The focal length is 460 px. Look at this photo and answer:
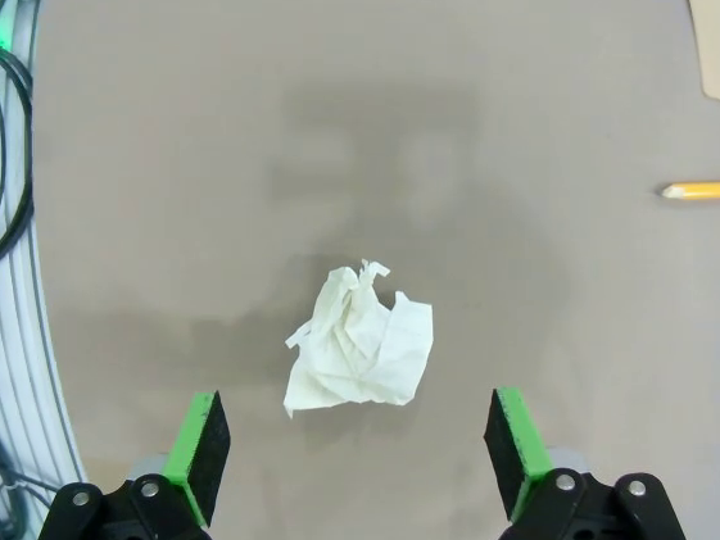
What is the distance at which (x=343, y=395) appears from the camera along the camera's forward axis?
0.566 ft

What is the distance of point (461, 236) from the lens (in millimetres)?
190

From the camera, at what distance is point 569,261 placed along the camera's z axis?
0.626ft

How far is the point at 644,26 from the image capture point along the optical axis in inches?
6.77

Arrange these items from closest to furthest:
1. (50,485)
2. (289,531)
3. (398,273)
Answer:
(398,273) < (289,531) < (50,485)

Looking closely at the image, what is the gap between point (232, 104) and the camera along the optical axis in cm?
18.3

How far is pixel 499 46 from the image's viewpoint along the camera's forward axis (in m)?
0.177

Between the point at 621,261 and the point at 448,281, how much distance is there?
0.083m

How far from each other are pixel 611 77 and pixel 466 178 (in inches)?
3.40

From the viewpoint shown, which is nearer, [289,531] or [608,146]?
[608,146]

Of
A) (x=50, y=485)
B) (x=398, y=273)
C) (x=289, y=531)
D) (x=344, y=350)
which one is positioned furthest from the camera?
(x=50, y=485)

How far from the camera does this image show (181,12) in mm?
176

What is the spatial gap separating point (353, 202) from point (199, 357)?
98mm

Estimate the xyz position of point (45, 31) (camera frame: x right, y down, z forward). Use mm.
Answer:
(-161, -122, 176)

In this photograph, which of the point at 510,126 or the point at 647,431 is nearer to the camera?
the point at 510,126

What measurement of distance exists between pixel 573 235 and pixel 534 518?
0.140 metres

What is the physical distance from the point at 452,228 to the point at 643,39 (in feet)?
0.443

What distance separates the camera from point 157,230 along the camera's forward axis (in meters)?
0.192

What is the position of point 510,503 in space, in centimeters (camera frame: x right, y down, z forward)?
(3.8, 5.9, 10.4)

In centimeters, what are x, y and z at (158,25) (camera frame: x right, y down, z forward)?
(-9.1, -11.1, 17.7)

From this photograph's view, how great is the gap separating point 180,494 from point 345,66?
0.541ft

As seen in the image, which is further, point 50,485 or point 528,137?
point 50,485

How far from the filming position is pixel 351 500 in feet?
0.693
